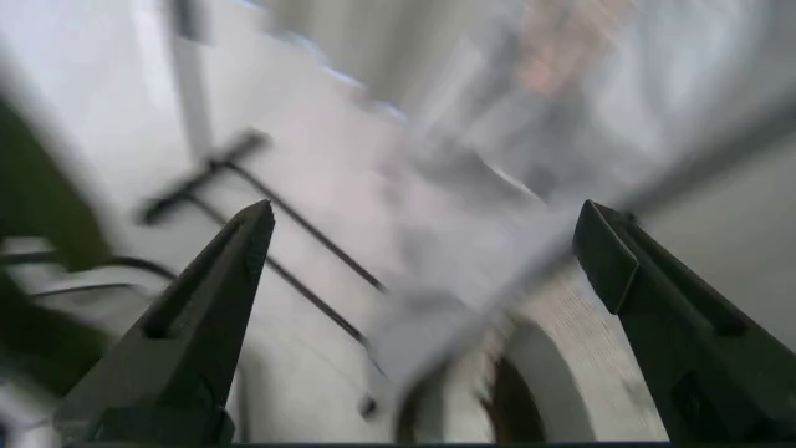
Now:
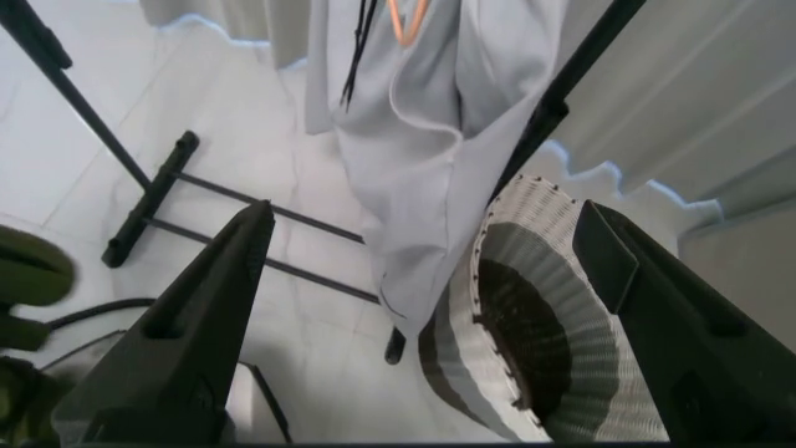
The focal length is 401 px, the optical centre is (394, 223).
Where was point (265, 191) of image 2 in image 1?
[309, 206]
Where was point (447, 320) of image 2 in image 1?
[438, 390]
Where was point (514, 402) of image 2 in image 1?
out of view
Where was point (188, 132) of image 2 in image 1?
[251, 128]
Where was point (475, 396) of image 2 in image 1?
out of view
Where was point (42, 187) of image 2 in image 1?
[108, 131]
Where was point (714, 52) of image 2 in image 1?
[761, 225]
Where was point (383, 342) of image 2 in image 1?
[360, 392]
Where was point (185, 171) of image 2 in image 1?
[239, 162]
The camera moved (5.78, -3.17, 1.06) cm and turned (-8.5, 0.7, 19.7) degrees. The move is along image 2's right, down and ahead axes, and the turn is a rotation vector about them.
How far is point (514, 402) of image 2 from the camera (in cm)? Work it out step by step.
In image 1: out of view, so can't triangulate
Depth ≈ 58.5 cm
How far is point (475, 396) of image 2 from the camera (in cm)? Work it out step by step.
In image 1: out of view, so can't triangulate
Depth ≈ 74.5 cm
